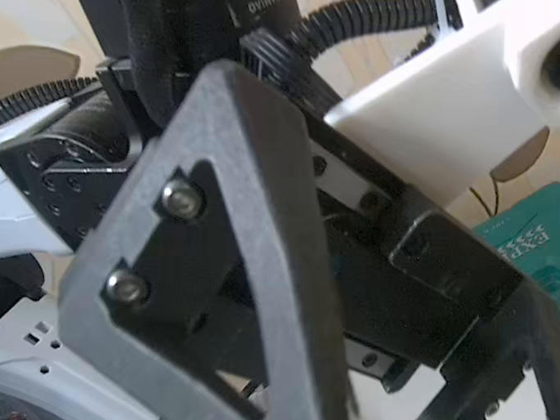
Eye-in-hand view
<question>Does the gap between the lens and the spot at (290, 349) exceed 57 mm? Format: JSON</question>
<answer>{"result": true}</answer>
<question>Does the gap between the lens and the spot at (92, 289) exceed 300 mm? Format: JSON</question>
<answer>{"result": false}</answer>
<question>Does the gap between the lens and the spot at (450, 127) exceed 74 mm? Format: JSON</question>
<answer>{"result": true}</answer>
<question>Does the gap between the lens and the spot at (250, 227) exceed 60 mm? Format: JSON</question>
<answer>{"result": true}</answer>
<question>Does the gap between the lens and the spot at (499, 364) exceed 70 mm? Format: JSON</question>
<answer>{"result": true}</answer>
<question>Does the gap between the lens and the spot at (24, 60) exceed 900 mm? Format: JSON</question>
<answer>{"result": false}</answer>
